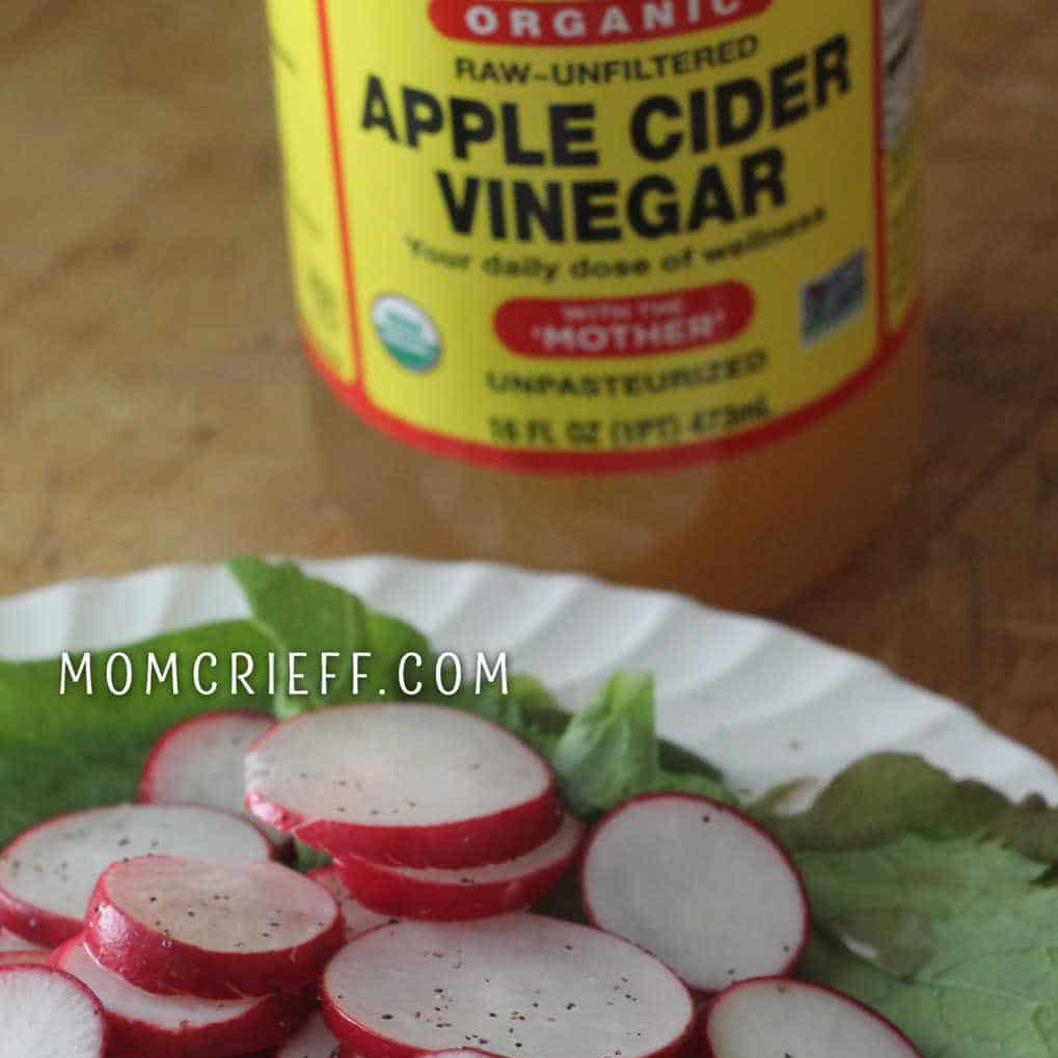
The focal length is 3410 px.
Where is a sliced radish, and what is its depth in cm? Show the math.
Position in the image: (511, 1001)
Edge pixels: (325, 978), (690, 1021)
Size in pixels = sqrt((690 - 325)**2 + (1021 - 978)**2) = 368 px
Physical size ~ 3.8 cm
Distance = focal length * physical size / size in pixels = 3410 * 3.8 / 368 = 35.2 cm
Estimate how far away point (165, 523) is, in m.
0.489
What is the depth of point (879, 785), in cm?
39.5
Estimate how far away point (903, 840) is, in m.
0.390
